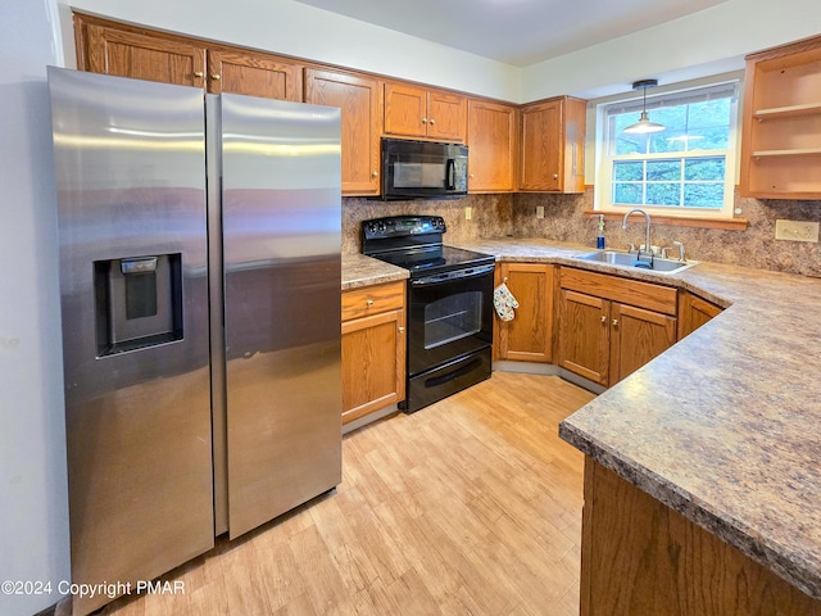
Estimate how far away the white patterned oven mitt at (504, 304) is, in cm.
330.9
